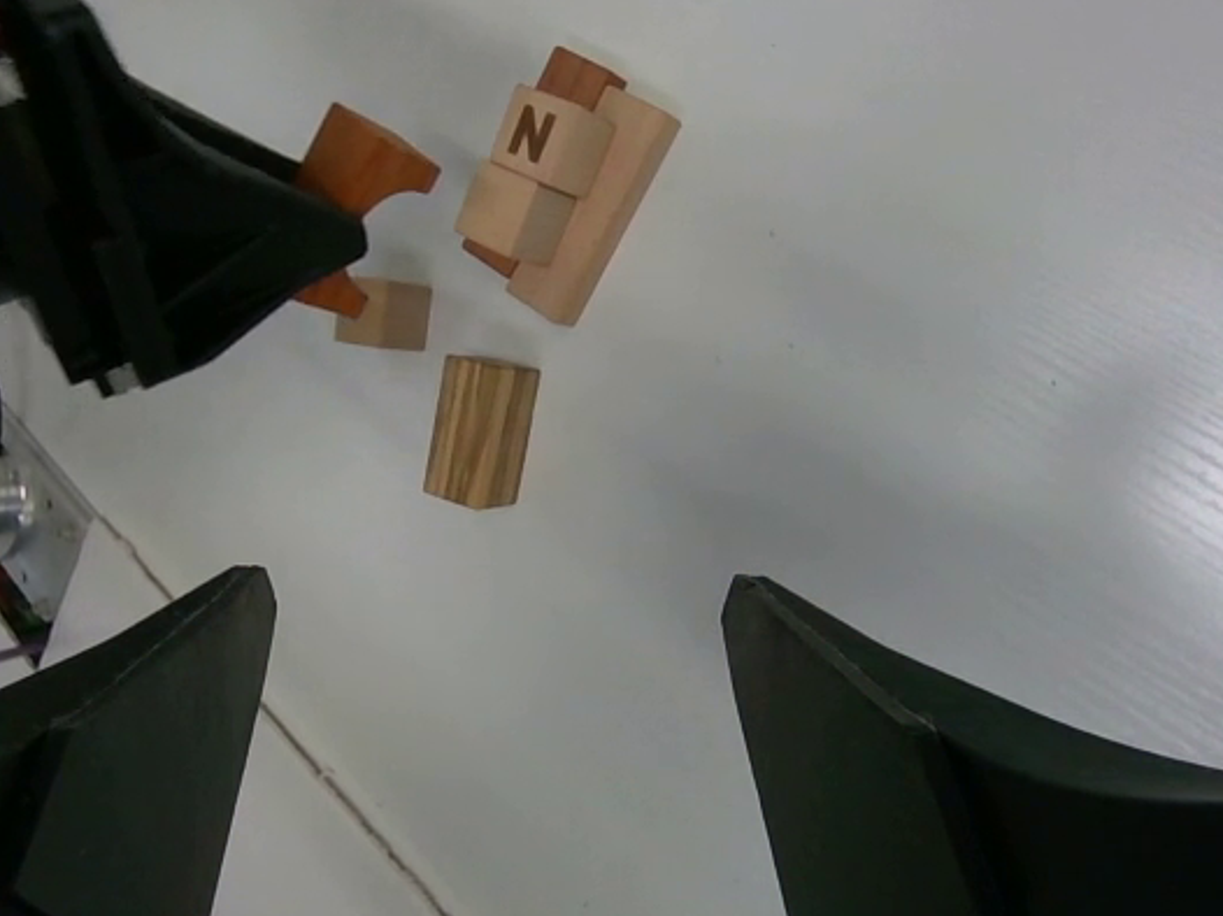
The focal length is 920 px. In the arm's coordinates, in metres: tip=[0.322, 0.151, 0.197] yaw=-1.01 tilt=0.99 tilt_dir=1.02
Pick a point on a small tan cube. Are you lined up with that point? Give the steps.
Small tan cube: pixel (394, 319)
Where the gripper would land if lowered straight down: (822, 521)
Offset right in the image ≈ -0.177 m
Offset up in the image ≈ 0.083 m
Image right, in the arm's axes = (cos(yaw), sin(yaw)) = (cos(-1.01), sin(-1.01)) = (0.532, -0.847)
Image up, in the arm's axes = (-sin(yaw), cos(yaw)) = (0.847, 0.532)
Move = offset right × image right + offset up × image up = -0.177 × (0.532, -0.847) + 0.083 × (0.847, 0.532) = (-0.024, 0.194) m
New position = tip + move = (0.322, 0.151) + (-0.024, 0.194) = (0.298, 0.345) m
Length of the move = √((-0.024)² + 0.194²) = 0.195 m
Lined up (within 0.02 m)? 0.195 ≥ 0.02, so no
